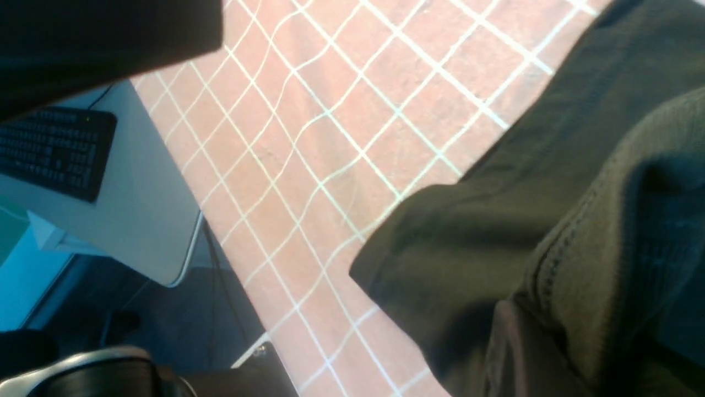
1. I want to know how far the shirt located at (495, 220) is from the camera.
10.7 inches
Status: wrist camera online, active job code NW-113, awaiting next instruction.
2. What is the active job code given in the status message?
The active job code is NW-113.
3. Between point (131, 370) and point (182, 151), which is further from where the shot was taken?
Point (182, 151)
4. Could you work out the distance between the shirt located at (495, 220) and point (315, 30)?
9.4 inches
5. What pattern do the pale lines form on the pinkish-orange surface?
A criss-crossing grid
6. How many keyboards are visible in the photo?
There is one keyboard visible.
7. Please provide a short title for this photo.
Dark Olive Fabric Near a Desk
